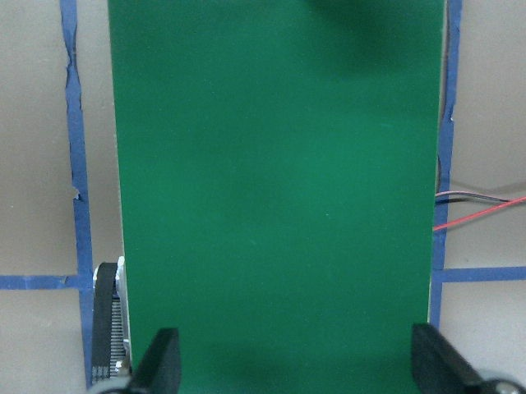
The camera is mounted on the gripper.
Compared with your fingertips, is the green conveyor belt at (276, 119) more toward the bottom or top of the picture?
top

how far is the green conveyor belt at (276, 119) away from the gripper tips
9.5 cm

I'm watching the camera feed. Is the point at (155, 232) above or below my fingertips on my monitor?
above

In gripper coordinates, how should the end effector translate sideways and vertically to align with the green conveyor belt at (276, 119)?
left 0.6 cm; up 9.1 cm

